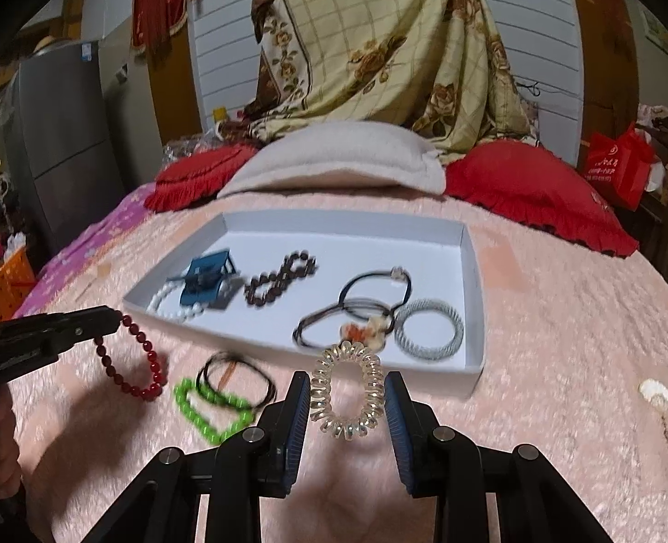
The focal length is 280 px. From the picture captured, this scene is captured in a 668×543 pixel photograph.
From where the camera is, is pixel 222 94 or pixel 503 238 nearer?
pixel 503 238

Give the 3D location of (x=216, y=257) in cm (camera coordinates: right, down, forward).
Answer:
(-11.8, -1.6, 27.0)

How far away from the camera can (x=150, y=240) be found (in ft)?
1.496

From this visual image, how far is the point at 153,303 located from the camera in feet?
0.902

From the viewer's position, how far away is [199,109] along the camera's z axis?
46.16 inches

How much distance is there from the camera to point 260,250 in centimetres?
34.7

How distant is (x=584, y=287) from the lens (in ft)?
0.774

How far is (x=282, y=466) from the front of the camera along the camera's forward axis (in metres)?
0.061

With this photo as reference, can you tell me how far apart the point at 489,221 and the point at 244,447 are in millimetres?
416

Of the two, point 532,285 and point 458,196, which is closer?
point 532,285

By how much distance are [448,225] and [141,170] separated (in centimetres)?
191.3

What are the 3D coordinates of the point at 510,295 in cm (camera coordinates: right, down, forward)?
(17.0, 1.8, 23.7)

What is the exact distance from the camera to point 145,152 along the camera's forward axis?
1.387 metres

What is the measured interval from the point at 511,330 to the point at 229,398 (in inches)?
8.97

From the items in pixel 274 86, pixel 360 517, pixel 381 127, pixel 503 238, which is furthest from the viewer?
pixel 274 86

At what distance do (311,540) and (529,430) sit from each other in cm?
14.8

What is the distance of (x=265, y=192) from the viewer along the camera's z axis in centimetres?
53.0

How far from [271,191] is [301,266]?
28.6cm

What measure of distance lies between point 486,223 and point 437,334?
244mm

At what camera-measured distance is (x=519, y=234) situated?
33.7cm

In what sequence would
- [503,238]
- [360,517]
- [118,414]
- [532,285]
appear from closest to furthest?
[360,517] → [118,414] → [532,285] → [503,238]

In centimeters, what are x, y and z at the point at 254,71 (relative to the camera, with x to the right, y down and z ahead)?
(-36.2, -92.3, 102.7)

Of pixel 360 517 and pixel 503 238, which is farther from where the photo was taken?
pixel 503 238
